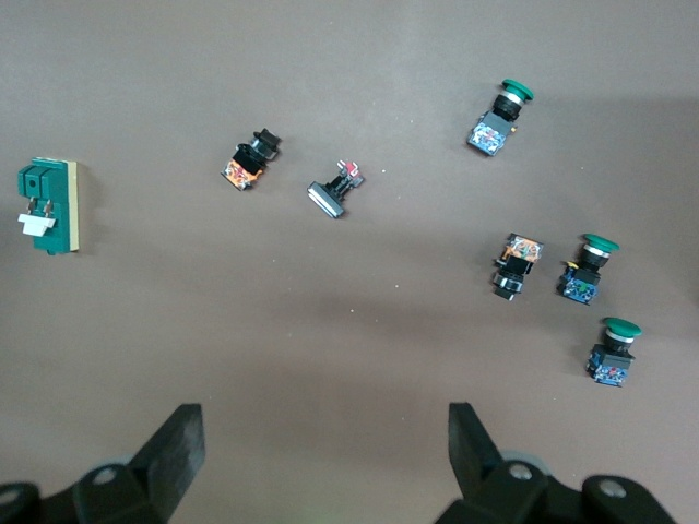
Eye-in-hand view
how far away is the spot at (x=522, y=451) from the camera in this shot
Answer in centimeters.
57.6 cm.

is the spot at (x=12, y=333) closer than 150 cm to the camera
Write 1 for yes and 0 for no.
1

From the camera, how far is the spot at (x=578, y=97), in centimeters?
47.5 cm.

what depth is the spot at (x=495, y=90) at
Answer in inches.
19.0 in.

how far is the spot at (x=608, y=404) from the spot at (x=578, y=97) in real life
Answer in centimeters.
38.8 cm.

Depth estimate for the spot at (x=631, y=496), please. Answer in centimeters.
9.2 cm.

